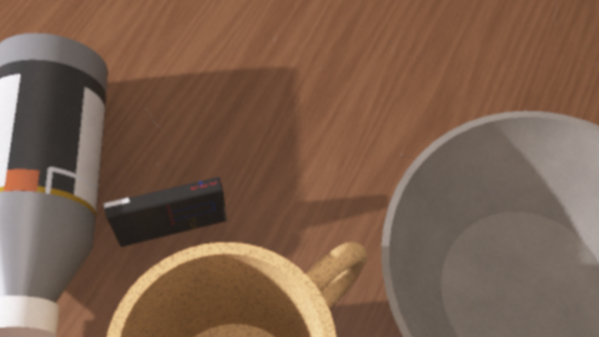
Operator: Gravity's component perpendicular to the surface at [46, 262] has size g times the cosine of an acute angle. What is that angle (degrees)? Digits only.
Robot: 47
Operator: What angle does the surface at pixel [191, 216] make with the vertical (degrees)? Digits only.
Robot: 0
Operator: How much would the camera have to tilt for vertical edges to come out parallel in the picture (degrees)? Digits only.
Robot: 63
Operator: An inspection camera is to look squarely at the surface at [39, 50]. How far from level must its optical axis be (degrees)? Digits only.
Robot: 86
